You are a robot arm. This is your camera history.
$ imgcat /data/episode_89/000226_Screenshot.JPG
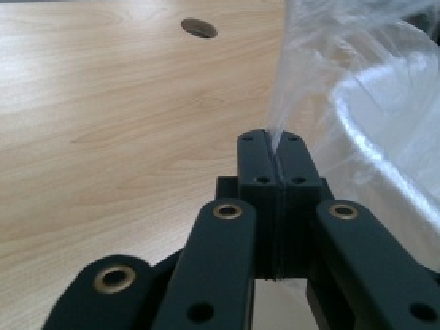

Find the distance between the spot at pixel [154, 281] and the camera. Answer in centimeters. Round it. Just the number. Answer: 6
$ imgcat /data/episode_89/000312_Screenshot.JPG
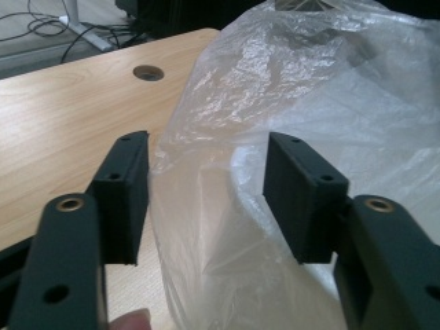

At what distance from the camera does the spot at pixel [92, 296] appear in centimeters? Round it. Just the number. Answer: 5
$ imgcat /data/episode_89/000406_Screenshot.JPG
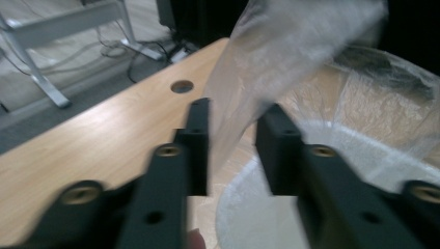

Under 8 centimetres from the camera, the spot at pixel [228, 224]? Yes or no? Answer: No.
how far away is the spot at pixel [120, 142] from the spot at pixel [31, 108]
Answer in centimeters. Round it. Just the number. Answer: 142
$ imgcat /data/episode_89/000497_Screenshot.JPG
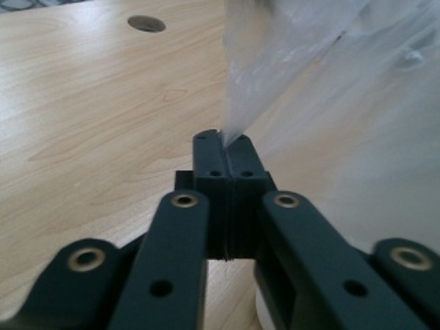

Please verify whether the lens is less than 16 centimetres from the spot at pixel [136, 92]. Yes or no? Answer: No.
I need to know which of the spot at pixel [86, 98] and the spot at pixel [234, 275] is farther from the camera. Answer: spot at pixel [86, 98]
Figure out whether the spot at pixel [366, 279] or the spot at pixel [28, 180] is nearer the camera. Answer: spot at pixel [366, 279]
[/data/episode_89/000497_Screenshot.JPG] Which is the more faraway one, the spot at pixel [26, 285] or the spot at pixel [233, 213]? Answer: spot at pixel [26, 285]
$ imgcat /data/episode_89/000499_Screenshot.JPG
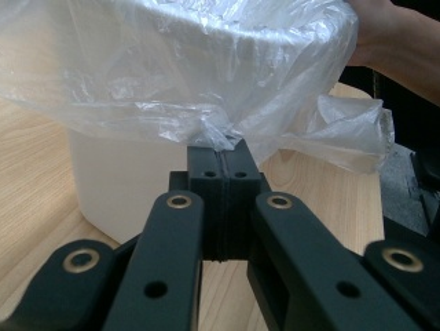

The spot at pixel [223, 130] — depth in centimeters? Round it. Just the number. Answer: 11
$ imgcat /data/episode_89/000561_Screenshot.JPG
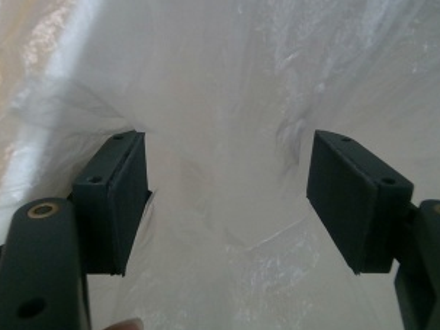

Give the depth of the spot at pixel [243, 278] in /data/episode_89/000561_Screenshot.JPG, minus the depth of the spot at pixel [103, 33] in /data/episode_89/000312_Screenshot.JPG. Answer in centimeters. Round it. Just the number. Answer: -158
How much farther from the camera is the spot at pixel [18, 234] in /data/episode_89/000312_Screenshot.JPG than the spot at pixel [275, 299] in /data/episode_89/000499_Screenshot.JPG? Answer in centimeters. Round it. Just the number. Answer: 16
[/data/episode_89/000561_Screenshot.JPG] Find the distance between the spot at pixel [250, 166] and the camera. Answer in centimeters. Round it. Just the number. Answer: 16
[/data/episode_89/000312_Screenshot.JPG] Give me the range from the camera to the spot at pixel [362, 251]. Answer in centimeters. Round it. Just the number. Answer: 7
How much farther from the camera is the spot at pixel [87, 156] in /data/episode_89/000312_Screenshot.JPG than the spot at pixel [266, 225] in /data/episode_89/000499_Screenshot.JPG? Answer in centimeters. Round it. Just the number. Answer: 23
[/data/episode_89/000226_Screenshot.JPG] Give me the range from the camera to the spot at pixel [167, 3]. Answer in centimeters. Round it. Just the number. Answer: 48
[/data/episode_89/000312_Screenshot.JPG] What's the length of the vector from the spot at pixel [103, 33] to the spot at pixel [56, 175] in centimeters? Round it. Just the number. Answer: 175
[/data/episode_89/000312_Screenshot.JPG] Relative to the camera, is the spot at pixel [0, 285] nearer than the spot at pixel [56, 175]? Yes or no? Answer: Yes.
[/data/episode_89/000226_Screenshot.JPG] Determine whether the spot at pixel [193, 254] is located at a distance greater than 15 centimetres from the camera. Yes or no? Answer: No.
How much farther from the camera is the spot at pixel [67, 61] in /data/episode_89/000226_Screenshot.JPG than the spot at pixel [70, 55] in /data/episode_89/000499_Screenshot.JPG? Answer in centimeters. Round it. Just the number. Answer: 24
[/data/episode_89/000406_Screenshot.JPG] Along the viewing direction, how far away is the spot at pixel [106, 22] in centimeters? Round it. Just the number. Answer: 164
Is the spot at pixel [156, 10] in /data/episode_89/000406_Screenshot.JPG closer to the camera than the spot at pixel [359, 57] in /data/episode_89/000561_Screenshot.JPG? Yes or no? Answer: No.
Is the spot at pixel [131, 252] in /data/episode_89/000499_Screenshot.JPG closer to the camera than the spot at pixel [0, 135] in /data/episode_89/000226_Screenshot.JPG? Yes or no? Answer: Yes.
